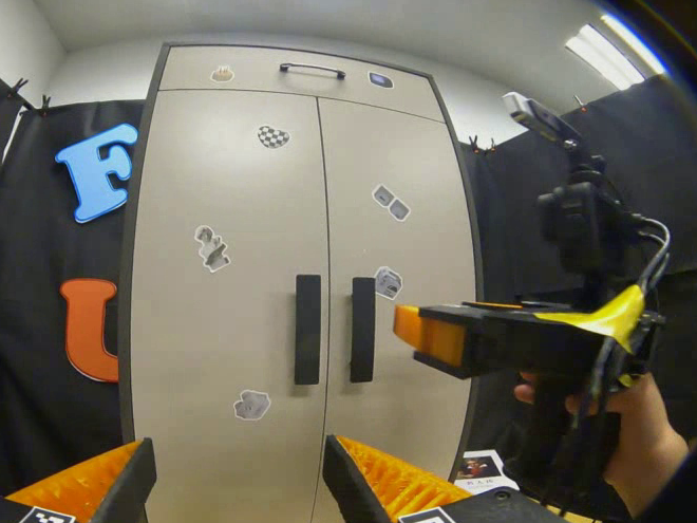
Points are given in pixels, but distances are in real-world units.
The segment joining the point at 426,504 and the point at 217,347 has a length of 0.33 m.
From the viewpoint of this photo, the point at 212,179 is 0.39 m away.
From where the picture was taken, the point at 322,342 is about 0.40 m away.
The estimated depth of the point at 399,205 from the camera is 0.48 m.
